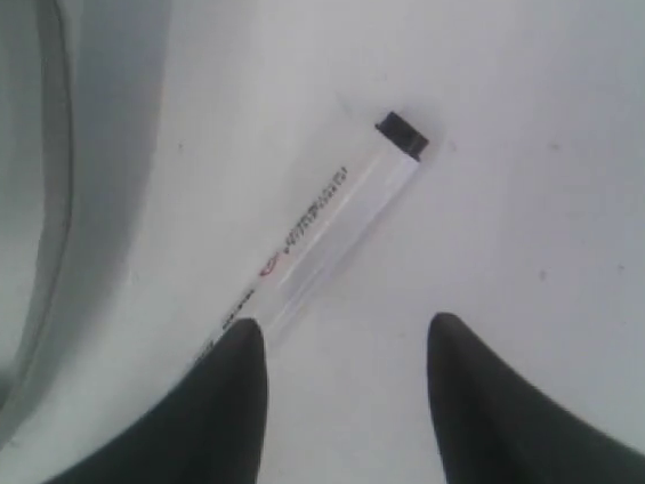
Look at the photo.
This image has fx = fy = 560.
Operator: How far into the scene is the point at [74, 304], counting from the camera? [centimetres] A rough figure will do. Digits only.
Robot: 15
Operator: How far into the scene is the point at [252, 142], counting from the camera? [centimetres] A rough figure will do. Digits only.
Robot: 13
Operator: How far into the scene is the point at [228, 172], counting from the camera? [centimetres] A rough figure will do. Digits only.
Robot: 14
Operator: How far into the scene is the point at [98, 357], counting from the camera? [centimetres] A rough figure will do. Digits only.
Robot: 15
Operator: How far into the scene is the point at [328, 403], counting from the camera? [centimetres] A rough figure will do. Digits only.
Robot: 16
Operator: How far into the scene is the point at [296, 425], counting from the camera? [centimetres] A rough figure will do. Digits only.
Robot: 16
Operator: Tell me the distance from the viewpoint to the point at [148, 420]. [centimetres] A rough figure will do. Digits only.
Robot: 8
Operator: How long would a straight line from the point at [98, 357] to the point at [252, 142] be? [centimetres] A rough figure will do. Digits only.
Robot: 7
